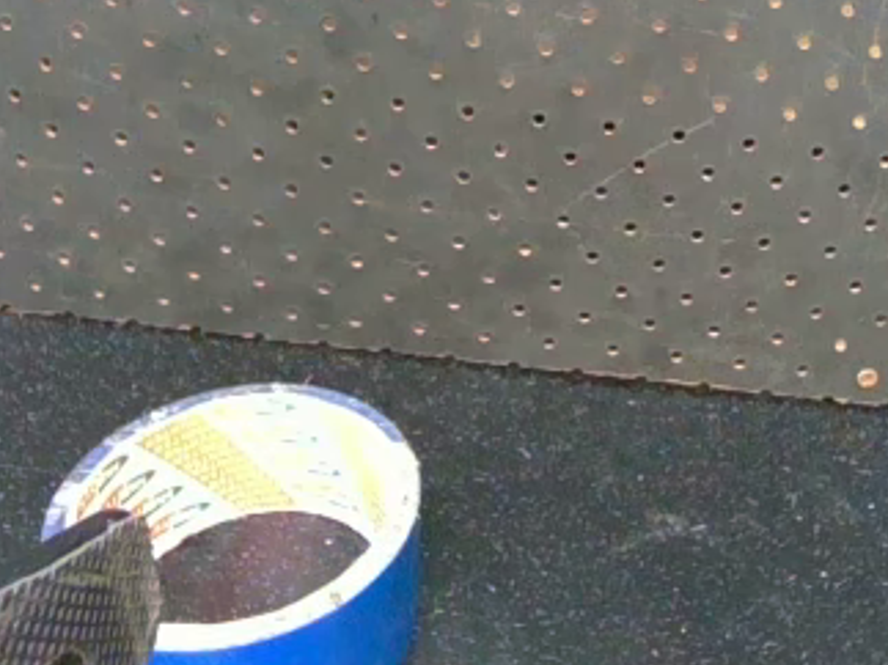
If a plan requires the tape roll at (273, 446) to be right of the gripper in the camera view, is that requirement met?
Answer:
no
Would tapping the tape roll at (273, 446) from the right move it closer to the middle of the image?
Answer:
no
